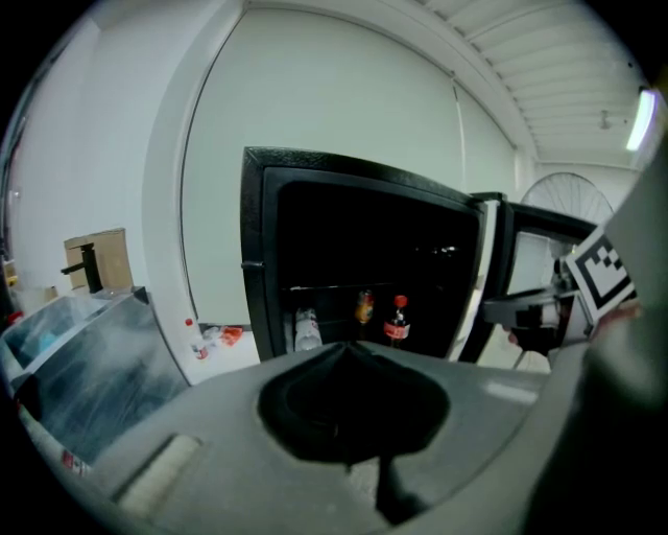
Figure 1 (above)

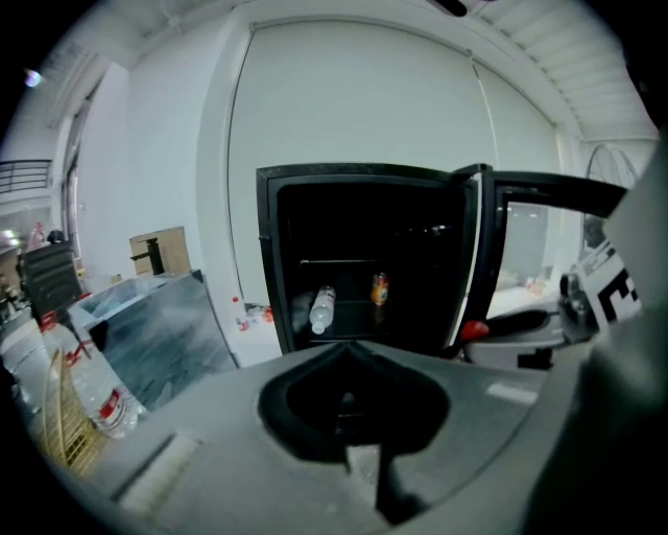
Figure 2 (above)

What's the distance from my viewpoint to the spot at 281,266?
Estimated at 9.8 inches.
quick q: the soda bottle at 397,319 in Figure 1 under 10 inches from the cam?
No
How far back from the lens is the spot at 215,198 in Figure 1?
21.7 inches from the camera.
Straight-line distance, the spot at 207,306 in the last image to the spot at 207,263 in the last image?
I'd say 8.1 inches.
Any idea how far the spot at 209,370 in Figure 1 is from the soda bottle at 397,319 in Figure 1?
That's roughly 33.7 inches.
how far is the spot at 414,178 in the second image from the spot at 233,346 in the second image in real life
roughly 42.8 inches
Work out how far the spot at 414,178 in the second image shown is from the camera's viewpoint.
Looks like 8.5 inches.
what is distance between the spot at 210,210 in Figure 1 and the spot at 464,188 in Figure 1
Close to 63.4 inches.
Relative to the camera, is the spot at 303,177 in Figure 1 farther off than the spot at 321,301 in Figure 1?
No
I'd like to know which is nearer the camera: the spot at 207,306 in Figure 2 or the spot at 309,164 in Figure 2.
the spot at 309,164 in Figure 2
